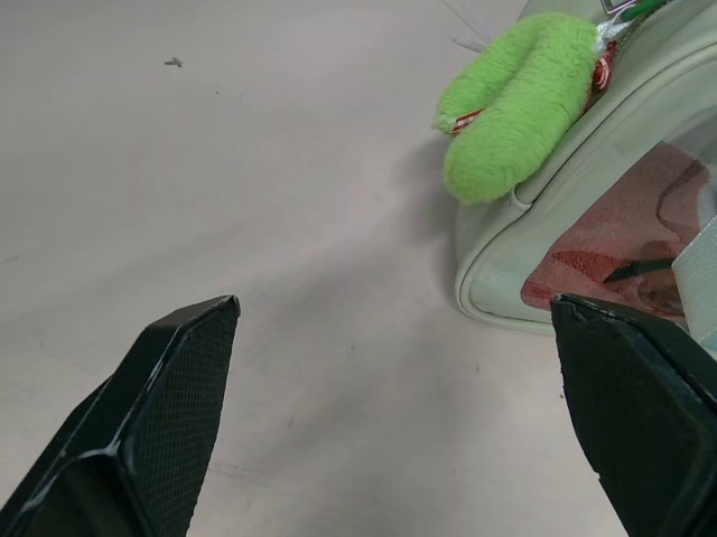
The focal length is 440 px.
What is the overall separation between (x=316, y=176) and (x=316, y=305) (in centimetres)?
7.6

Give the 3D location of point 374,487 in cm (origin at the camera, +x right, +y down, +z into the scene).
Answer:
(0.8, 8.4, 16.9)

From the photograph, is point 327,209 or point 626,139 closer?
point 626,139

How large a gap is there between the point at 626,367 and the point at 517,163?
0.331ft

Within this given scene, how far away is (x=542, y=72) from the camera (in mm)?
155

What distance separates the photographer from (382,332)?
202 millimetres

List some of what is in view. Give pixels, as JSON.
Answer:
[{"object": "clear side panel", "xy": [627, 253]}]

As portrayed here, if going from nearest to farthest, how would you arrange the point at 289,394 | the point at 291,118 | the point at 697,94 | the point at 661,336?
the point at 661,336 < the point at 697,94 < the point at 289,394 < the point at 291,118

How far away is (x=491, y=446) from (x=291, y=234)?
5.14 inches

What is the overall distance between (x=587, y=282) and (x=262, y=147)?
173mm

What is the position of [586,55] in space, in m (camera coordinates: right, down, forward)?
(0.081, -0.074, 0.152)

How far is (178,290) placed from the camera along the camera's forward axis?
190 mm

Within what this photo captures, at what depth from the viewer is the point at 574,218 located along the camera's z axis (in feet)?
0.55

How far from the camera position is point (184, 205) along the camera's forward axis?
0.21 m

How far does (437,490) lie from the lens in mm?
173

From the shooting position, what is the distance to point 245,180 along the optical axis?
0.738 feet

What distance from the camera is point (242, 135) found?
0.782 ft

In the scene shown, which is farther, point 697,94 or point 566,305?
point 697,94
